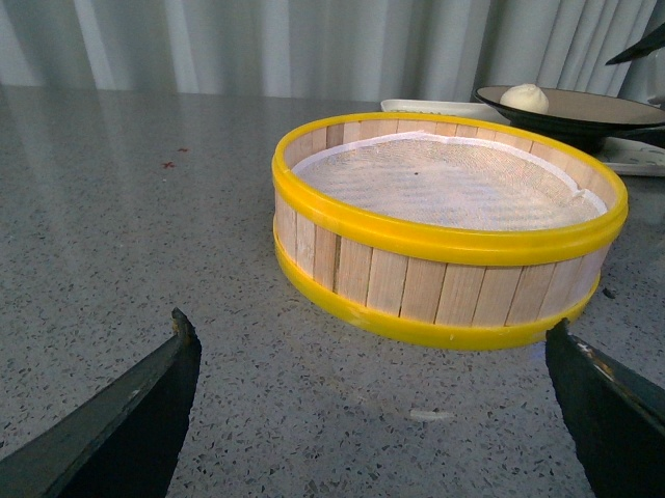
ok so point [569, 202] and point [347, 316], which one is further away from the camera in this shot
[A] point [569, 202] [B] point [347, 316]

[A]

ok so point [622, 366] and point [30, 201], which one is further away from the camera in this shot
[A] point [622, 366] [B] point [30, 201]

[B]

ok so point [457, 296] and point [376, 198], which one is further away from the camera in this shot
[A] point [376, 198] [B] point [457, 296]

[A]

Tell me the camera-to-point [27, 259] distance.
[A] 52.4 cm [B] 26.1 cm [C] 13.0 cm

[B]

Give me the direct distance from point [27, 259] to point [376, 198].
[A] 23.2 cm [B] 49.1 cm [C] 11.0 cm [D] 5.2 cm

[A]

